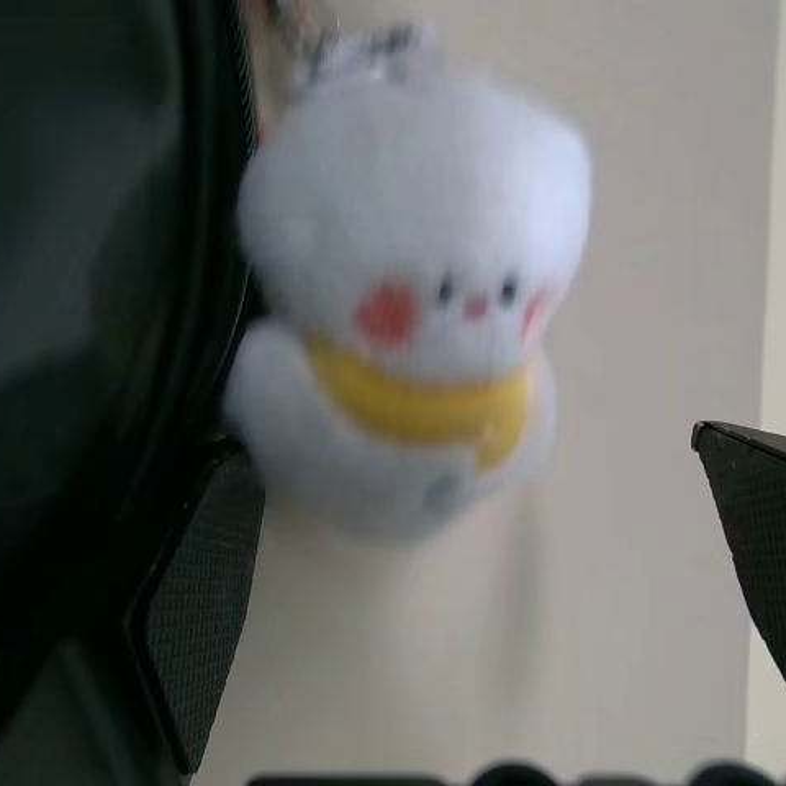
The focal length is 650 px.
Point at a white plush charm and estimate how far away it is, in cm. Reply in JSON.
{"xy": [408, 302], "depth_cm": 8.3}
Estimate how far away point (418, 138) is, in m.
0.08
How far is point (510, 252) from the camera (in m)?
0.09
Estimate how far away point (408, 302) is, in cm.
8.3
